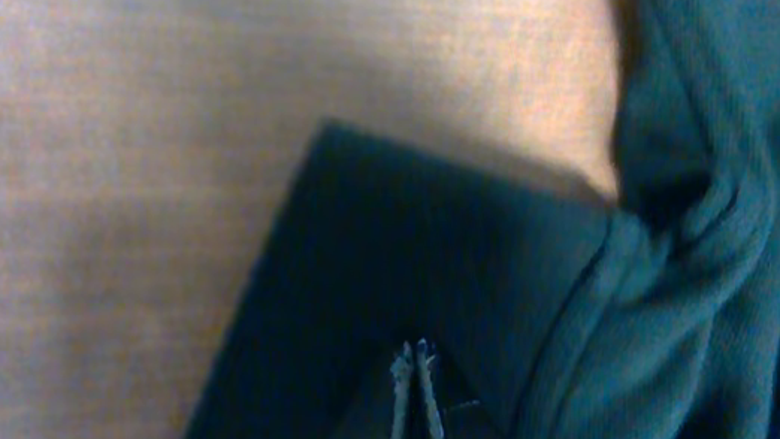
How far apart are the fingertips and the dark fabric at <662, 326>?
6.9 cm
